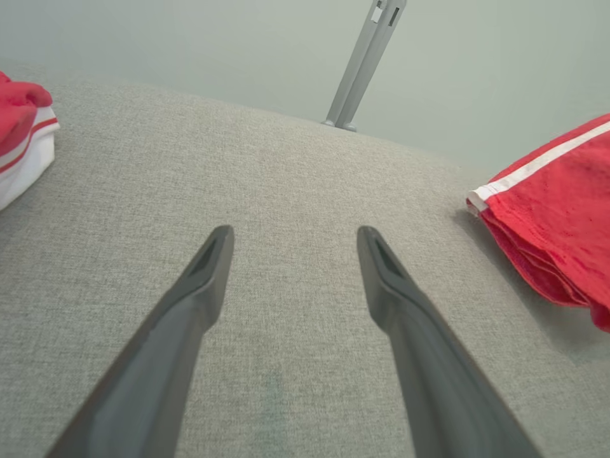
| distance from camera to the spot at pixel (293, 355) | 6.5 inches |
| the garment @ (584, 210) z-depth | 10.2 inches |
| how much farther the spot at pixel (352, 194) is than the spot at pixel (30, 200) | 4.5 inches |
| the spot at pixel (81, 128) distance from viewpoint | 9.2 inches |
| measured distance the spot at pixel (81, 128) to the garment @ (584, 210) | 16.3 inches |
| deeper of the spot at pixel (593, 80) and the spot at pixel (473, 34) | the spot at pixel (593, 80) |
